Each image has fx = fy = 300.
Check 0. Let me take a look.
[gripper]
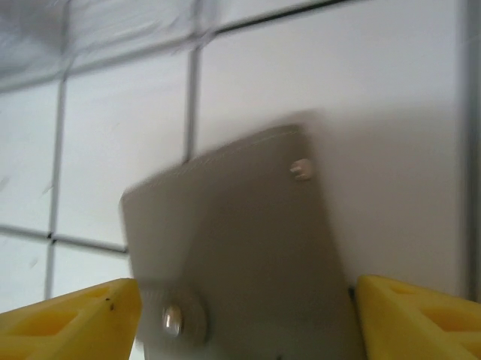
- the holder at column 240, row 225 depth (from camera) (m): 0.10
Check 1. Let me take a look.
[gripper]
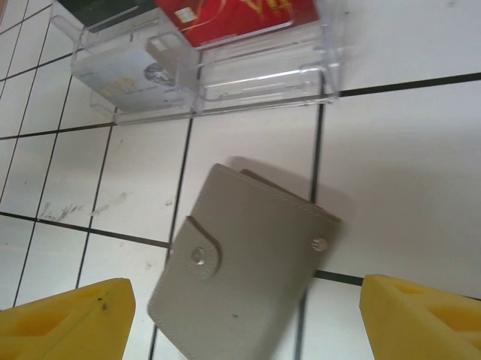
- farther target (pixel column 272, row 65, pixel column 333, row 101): pixel column 272, row 65
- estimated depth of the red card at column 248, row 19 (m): 0.16
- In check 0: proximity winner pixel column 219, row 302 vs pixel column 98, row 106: pixel column 219, row 302
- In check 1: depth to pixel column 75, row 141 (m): 0.31
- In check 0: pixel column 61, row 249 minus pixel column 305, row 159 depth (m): 0.07
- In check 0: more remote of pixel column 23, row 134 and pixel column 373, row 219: pixel column 23, row 134
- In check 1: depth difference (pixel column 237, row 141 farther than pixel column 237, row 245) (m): 0.03
